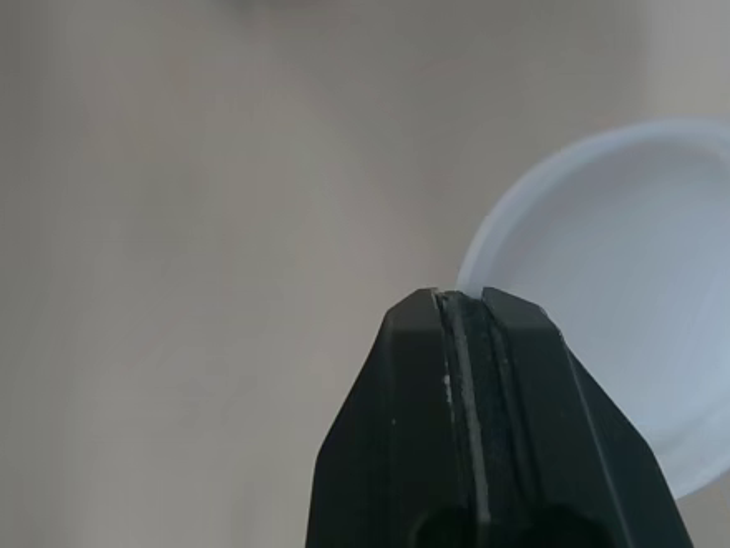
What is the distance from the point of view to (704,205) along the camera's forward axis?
0.365ft

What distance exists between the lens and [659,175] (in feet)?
0.355

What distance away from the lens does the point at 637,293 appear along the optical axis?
116 mm

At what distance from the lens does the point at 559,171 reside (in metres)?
0.106

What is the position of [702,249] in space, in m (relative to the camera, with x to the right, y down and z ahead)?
(0.062, -0.004, 0.114)

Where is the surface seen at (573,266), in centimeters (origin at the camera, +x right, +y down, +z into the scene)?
(3.7, -0.1, 11.2)

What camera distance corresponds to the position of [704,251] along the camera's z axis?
0.376 feet

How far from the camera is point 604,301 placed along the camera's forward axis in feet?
0.381

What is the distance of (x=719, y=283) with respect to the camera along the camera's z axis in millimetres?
117

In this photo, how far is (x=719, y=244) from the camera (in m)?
0.115

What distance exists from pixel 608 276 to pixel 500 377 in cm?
5.6

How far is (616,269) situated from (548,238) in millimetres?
16

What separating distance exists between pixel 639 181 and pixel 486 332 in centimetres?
5.2

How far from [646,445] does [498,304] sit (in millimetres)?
25

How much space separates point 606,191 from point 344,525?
2.94 inches

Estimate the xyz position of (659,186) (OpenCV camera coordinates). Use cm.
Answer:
(5.1, -1.5, 10.9)

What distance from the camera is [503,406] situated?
0.214ft
